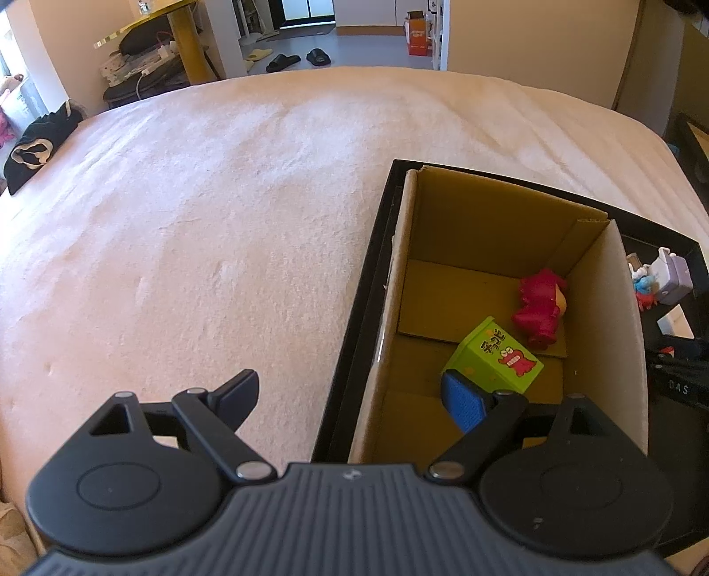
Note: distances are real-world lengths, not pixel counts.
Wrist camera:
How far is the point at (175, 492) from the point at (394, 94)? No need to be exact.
23 inches
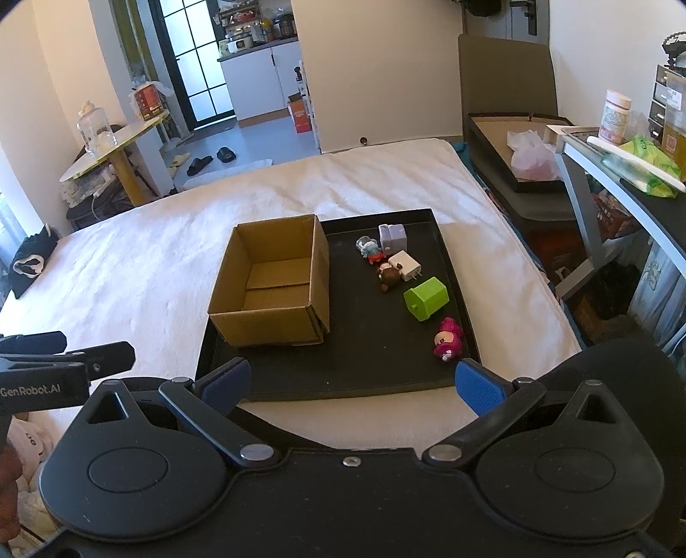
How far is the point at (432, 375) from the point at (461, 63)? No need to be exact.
37 inches
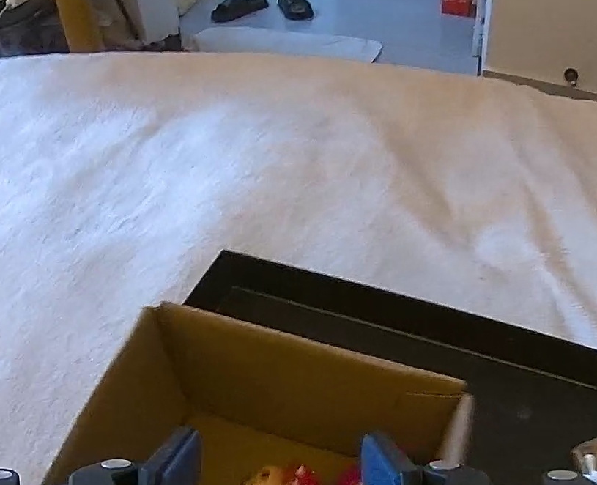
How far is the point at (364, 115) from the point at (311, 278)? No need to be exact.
11 inches
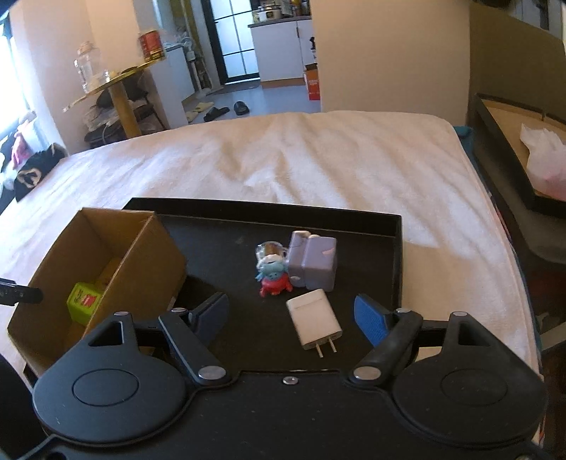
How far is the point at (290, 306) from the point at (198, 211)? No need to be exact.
8 inches
